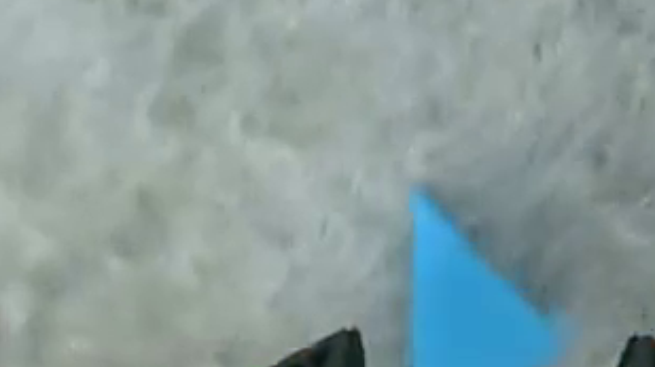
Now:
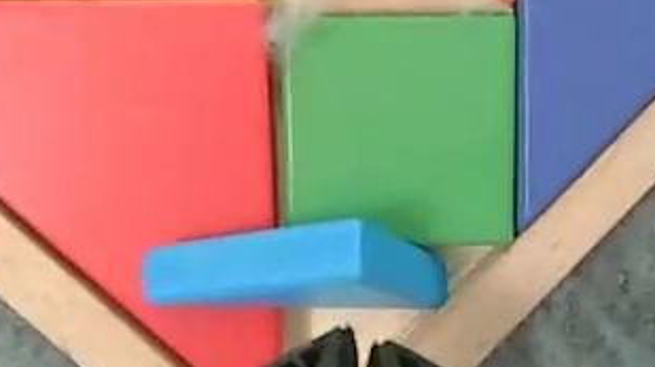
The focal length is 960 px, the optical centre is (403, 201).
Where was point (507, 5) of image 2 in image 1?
out of view
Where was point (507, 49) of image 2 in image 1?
out of view
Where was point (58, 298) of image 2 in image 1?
out of view
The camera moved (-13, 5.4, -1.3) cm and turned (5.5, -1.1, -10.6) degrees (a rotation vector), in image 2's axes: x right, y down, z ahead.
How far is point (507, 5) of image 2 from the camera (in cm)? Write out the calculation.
In image 1: out of view, so can't triangulate
Depth by eye ≈ 15.8 cm
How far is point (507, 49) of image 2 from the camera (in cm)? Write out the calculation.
In image 1: out of view, so can't triangulate
Depth by eye ≈ 15.7 cm
